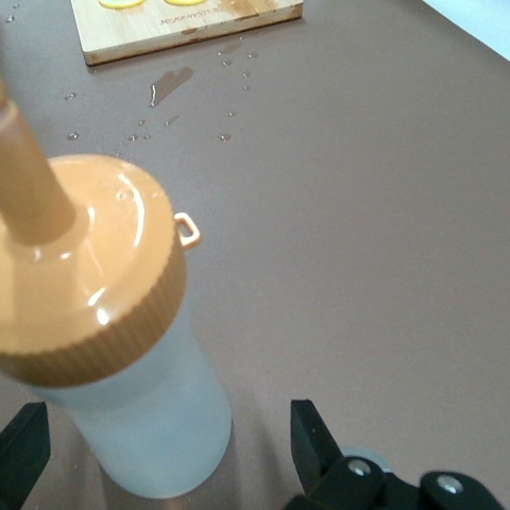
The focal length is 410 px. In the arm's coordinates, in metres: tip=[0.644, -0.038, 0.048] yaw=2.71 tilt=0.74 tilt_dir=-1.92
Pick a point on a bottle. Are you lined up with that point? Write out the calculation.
Bottle: at (96, 342)
Where the gripper would land if lowered vertically: (171, 406)
Offset right in the picture ≈ -0.001 m
Offset up in the picture ≈ -0.015 m (measured parallel to the ground, though from here the point appears above the landing spot)
Picture right, in the arm's axes = (cos(yaw), sin(yaw)) = (cos(2.71), sin(2.71)) = (-0.908, 0.418)
Picture up, in the arm's axes = (-sin(yaw), cos(yaw)) = (-0.418, -0.908)
Move = offset right × picture right + offset up × picture up = -0.001 × (-0.908, 0.418) + (-0.015) × (-0.418, -0.908) = (0.007, 0.013) m
Target = tip + move = (0.644, -0.038) + (0.007, 0.013) = (0.651, -0.025) m
Distance to move = √(0.007² + 0.013²) = 0.015 m
Lined up (within 0.02 m)? 0.015 < 0.02, so yes
